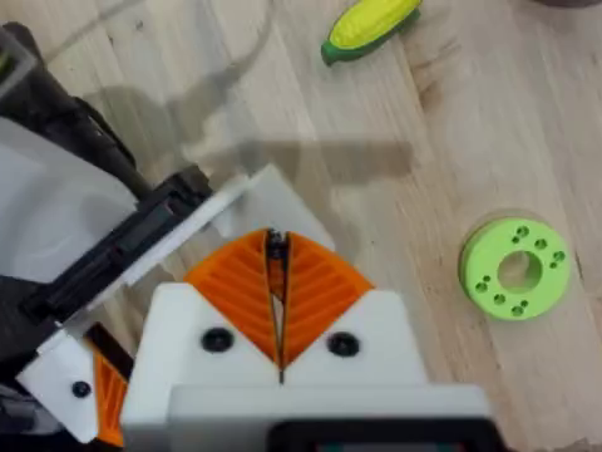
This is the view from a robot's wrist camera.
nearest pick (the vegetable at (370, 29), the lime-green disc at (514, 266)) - the vegetable
